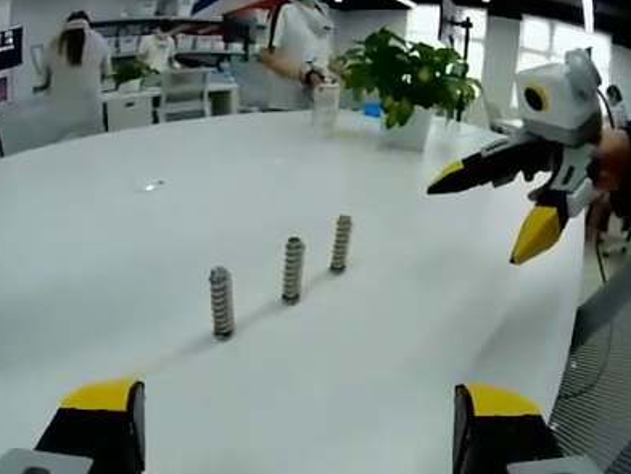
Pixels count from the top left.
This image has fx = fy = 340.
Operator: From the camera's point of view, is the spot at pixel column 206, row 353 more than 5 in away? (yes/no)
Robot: yes
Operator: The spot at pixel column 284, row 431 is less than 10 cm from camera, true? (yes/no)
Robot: no
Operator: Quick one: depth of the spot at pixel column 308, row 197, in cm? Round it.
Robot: approx. 51 cm
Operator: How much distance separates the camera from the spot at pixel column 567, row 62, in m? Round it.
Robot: approx. 0.20 m
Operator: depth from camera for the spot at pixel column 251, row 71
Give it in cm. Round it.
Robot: approx. 285 cm
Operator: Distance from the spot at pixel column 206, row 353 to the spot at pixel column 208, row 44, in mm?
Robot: approx. 5390 mm
